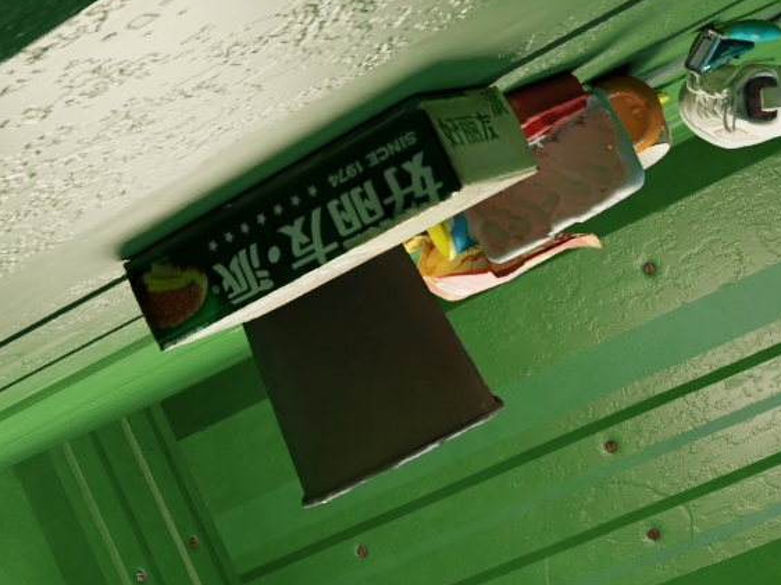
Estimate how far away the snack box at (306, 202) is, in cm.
78.1
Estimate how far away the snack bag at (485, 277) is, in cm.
130.9
